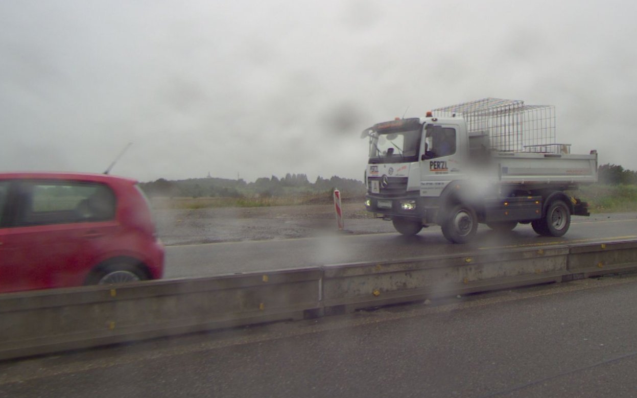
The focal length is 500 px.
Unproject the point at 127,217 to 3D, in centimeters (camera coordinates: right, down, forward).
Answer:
(-196, 18, 546)

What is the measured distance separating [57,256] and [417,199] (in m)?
8.58

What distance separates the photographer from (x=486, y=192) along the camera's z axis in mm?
12640

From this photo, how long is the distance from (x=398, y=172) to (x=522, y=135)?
330cm

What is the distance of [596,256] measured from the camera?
7.42 m

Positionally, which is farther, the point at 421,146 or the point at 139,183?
the point at 421,146

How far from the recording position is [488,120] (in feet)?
38.8

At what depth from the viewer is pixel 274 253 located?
604 centimetres

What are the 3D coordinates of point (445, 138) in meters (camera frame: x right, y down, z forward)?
(3.46, -1.57, 13.38)

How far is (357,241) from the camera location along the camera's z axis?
36.4ft

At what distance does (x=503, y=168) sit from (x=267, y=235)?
8.10 m

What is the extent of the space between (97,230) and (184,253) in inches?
34.3

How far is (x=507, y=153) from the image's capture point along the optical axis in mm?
12187

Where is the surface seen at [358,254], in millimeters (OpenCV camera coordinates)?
(765, 984, 9307)

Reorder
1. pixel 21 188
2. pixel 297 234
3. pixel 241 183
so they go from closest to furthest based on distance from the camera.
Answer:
1. pixel 21 188
2. pixel 241 183
3. pixel 297 234

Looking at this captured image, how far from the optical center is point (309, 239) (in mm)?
11533

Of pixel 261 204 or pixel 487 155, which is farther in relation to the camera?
pixel 487 155

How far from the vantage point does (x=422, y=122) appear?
12011 millimetres

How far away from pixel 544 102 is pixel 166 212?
34.4 feet

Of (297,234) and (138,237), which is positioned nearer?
(138,237)

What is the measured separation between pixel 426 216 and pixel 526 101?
3.96 m

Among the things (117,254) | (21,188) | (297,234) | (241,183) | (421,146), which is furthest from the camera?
(297,234)

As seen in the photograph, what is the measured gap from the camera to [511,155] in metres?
12.1
